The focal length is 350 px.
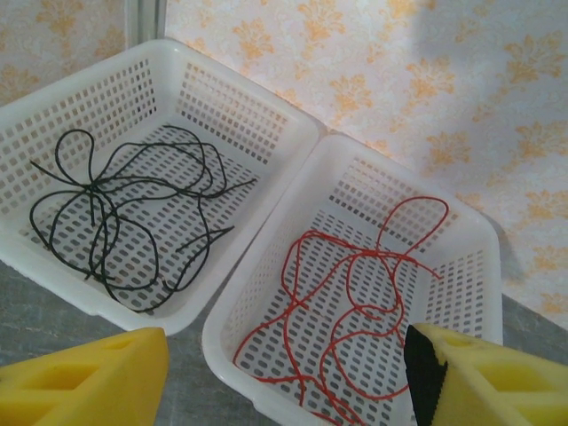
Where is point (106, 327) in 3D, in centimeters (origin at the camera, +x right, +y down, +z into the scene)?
(-17.1, 11.2, 34.2)

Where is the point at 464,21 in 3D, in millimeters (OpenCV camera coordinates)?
(186, -193, 348)

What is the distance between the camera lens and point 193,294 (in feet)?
0.93

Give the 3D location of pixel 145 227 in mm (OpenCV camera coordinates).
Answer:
(-158, 16, 411)

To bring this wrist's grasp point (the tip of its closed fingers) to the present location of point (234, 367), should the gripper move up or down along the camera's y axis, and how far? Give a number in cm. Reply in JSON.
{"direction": "down", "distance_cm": 7.9}

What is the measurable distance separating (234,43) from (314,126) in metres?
0.15

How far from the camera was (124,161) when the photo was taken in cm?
45.9

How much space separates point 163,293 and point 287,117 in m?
0.28

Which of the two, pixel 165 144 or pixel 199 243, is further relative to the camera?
pixel 165 144

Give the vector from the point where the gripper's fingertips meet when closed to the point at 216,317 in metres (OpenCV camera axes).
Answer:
(-0.052, 0.048, 0.184)

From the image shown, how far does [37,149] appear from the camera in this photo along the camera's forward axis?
36.4 centimetres

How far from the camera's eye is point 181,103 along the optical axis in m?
0.52

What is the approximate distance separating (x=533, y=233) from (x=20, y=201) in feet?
2.05

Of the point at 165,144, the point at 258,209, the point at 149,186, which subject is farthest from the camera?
the point at 165,144

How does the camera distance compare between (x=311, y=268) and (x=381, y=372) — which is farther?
(x=311, y=268)

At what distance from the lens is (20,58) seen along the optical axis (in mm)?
350

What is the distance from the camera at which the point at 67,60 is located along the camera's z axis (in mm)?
403

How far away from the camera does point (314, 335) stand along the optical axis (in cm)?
39.5

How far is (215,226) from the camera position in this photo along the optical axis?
44.4 cm

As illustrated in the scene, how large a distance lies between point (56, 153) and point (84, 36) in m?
0.15

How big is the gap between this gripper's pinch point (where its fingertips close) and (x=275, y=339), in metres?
0.30

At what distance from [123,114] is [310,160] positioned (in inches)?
10.06

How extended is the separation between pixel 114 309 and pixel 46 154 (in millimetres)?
224

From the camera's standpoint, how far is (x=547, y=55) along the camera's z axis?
1.113 feet

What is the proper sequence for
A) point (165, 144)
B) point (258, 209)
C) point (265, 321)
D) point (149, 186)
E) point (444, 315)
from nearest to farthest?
1. point (258, 209)
2. point (265, 321)
3. point (444, 315)
4. point (149, 186)
5. point (165, 144)

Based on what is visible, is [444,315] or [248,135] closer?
[444,315]

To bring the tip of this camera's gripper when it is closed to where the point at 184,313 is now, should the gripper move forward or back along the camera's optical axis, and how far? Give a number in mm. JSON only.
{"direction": "forward", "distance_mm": 176}
